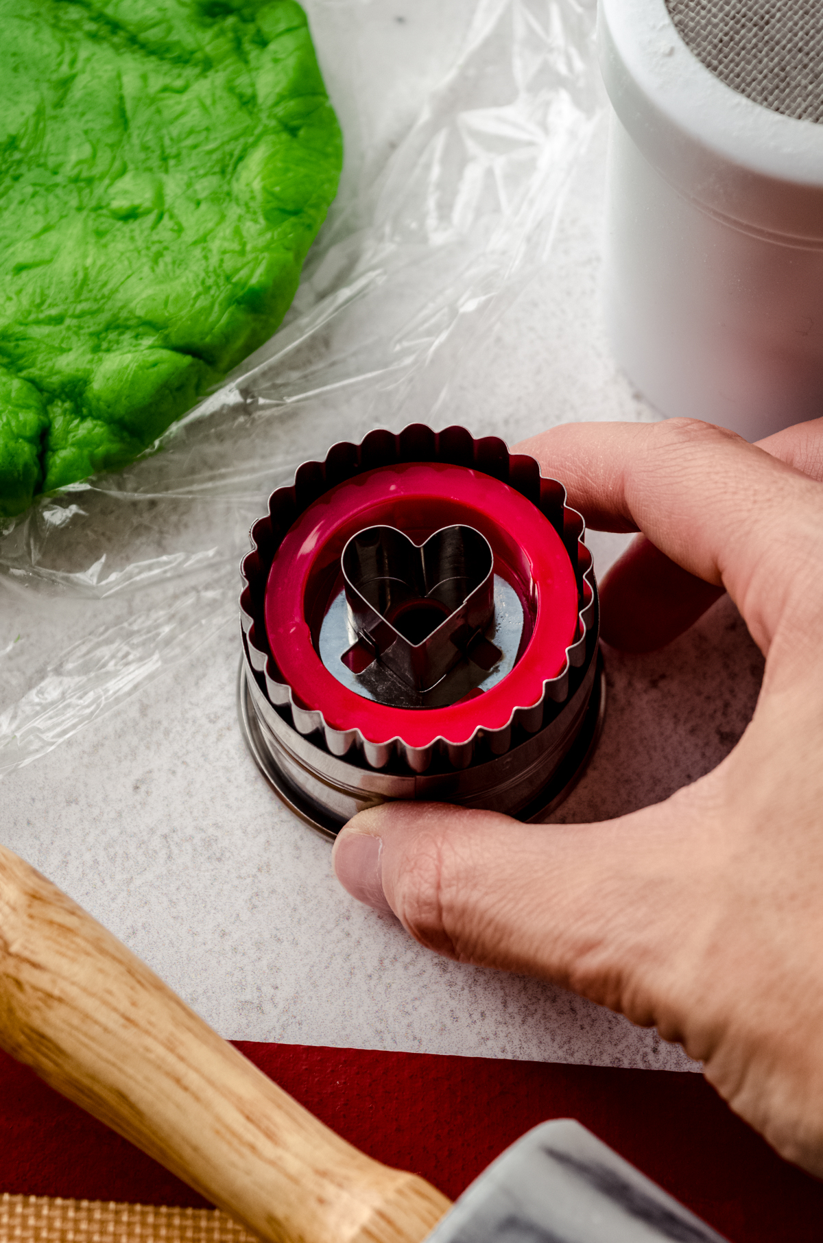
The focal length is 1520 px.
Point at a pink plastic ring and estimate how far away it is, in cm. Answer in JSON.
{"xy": [419, 520], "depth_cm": 24.3}
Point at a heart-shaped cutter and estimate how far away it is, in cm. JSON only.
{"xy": [418, 601], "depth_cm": 24.6}
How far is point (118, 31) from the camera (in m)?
0.289
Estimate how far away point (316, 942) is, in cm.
26.2
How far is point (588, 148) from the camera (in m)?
0.313
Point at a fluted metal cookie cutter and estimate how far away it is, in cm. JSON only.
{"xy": [418, 629], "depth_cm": 24.7}
